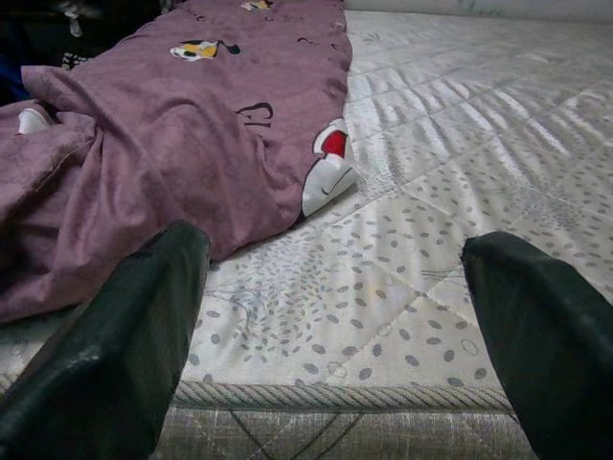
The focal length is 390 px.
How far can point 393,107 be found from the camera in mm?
557

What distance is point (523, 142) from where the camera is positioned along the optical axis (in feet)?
1.572

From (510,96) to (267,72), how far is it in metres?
0.388

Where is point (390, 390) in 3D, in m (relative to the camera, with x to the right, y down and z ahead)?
(0.045, 0.088, 0.208)

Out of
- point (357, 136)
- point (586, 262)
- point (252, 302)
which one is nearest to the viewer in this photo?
point (252, 302)

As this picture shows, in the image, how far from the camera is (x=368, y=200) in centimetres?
35.7

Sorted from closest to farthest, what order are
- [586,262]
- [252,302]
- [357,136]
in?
1. [252,302]
2. [586,262]
3. [357,136]

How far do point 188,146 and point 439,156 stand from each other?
11.35 inches

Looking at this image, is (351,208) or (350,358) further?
(351,208)

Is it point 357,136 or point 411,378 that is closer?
point 411,378

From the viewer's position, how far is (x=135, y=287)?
0.215ft

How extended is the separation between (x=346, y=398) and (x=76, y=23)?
1.190 m

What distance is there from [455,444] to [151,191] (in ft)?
0.718

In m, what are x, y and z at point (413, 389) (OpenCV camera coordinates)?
(0.057, 0.088, 0.209)

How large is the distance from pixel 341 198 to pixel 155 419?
0.982 ft

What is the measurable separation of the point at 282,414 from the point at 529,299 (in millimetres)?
161

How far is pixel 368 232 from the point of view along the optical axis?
319mm

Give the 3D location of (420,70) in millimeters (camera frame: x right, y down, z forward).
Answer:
(211, -289, 725)

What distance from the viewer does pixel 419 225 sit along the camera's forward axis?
329mm

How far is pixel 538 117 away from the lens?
21.79 inches

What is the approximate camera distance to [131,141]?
250mm

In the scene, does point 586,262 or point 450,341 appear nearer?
point 450,341

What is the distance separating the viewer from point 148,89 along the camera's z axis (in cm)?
29.0
